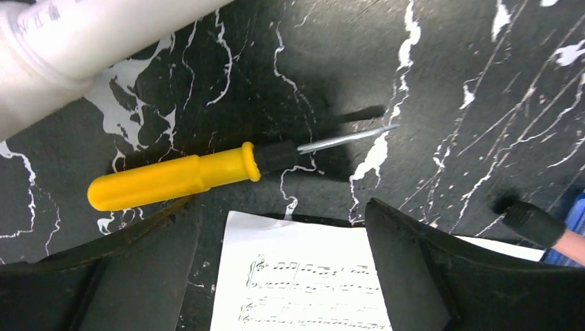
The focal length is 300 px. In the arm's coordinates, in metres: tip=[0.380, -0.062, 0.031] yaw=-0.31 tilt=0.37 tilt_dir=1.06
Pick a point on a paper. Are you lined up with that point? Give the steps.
Paper: at (299, 284)
Where the gripper would land: (280, 188)
Error right in the picture ≈ 0.013 m
Error up in the picture ≈ -0.079 m
Picture right, in the arm's axes = (cos(yaw), sin(yaw)) = (cos(-0.31), sin(-0.31)) = (0.952, -0.305)
Picture up, in the arm's axes = (-sin(yaw), cos(yaw)) = (0.305, 0.952)
Move = error right * picture right + error up * picture up = 0.013 * (0.952, -0.305) + (-0.079) * (0.305, 0.952) = (-0.012, -0.079) m
Target = tip + move = (0.380, -0.062) + (-0.012, -0.079) = (0.368, -0.141) m
Distance to move = sqrt((-0.012)^2 + (-0.079)^2) = 0.080 m
Lined up (within 0.02 m)? 0.080 >= 0.02, so no
